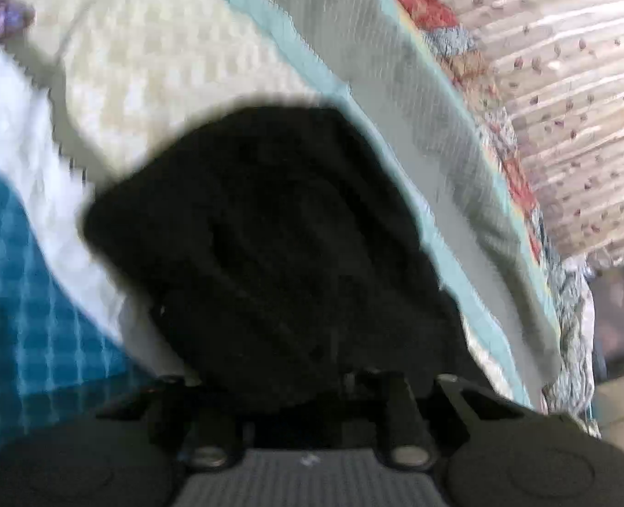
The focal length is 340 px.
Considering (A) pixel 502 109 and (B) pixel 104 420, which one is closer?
(B) pixel 104 420

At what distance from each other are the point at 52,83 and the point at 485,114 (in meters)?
1.021

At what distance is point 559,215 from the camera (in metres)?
1.289

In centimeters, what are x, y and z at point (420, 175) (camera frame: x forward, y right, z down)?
(49.0, 16.3, -11.8)

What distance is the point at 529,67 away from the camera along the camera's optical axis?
94.5 centimetres

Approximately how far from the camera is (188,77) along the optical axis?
0.200 meters

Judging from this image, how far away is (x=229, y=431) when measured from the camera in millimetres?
67

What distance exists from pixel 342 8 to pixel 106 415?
1.917ft

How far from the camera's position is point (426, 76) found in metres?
0.528

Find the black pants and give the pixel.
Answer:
[264,244]

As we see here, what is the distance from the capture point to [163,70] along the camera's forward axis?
184 mm

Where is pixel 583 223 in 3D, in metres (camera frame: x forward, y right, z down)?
(1.253, 1.281, -0.168)

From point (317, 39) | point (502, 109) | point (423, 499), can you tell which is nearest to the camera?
point (423, 499)

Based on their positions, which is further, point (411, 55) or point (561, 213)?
point (561, 213)

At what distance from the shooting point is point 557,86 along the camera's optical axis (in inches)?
36.95

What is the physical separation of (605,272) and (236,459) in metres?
1.882

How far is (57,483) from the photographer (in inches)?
1.60
